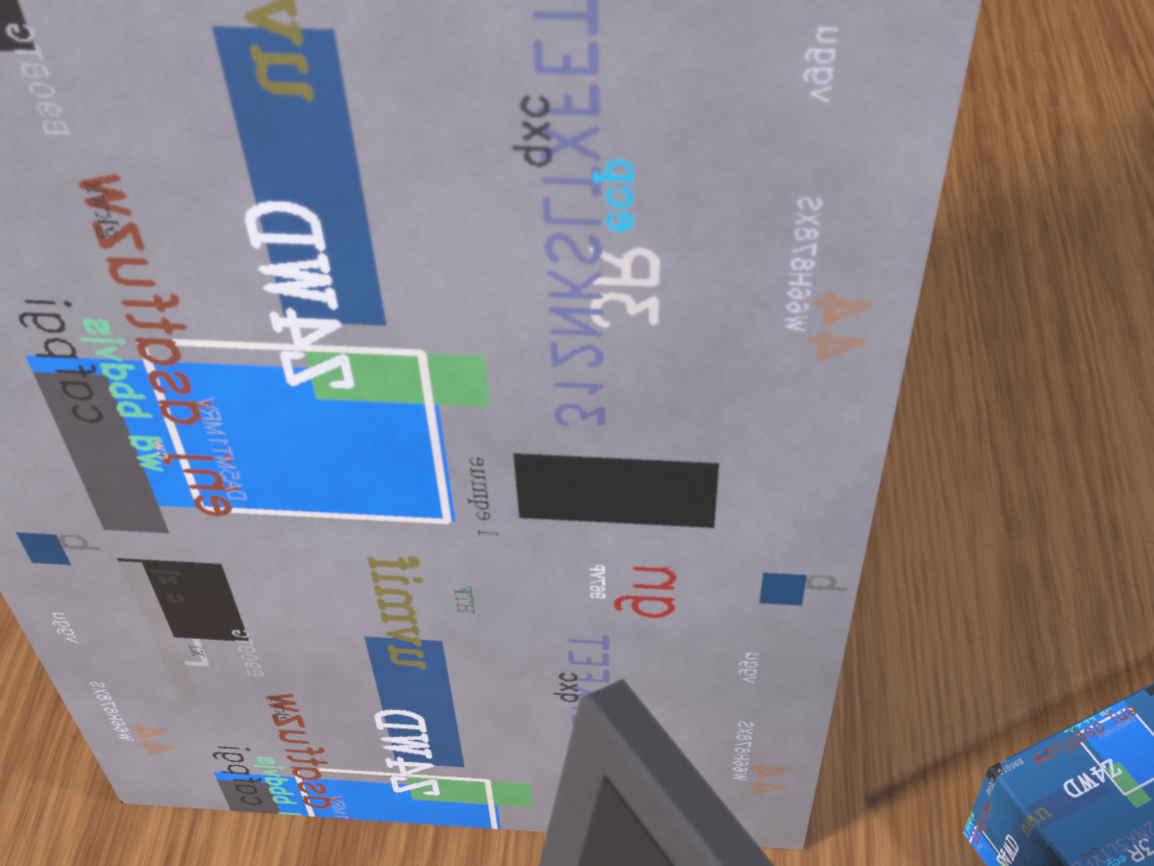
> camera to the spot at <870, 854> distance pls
39.8cm.
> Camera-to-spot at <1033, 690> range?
43.1cm.
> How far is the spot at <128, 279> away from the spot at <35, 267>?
1.7cm.
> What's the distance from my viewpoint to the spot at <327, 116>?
22.3cm.
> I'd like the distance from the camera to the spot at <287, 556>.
31.3cm.
